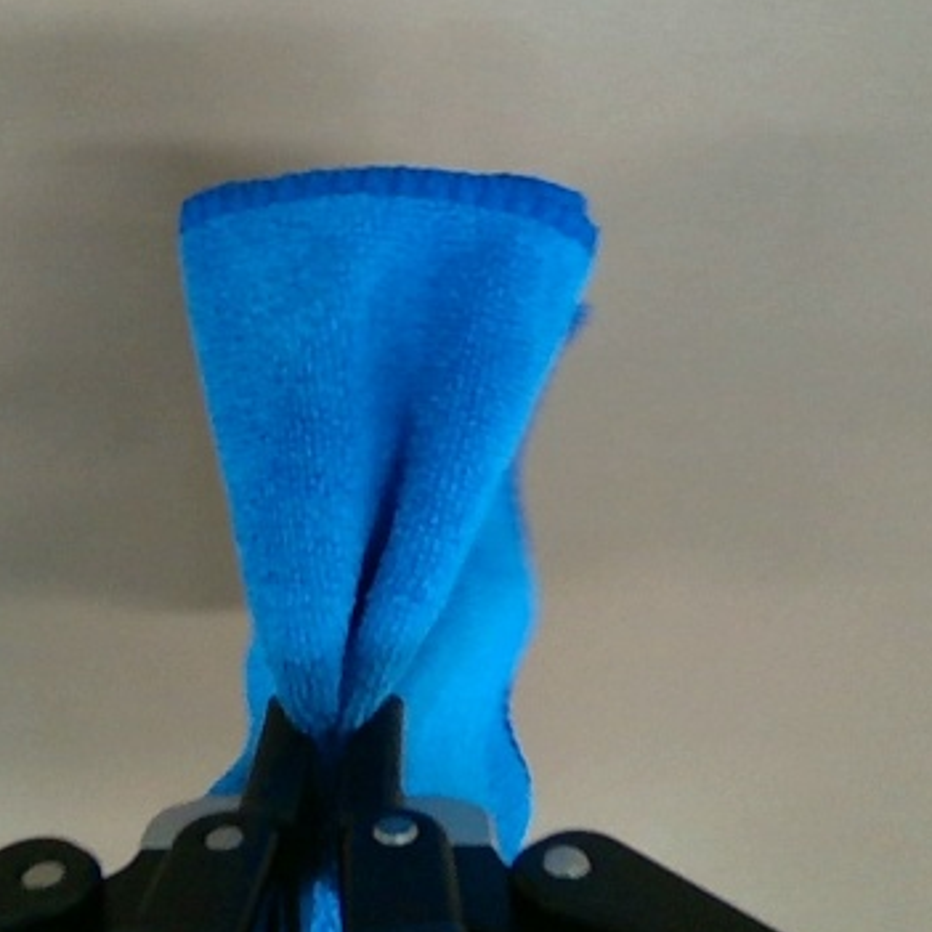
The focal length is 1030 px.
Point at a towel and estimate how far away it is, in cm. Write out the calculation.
Pixel: (381, 311)
Endpoints: (328, 755), (394, 169)
Size in the image = √((394 - 328)² + (755 - 169)²) = 590 px
Physical size ≈ 8.5 cm
Distance from the camera = focal length × physical size / size in the image = 1030 × 8.5 / 590 = 14.8 cm
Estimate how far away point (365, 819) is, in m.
0.12
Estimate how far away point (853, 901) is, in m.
0.42
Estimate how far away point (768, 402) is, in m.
0.34
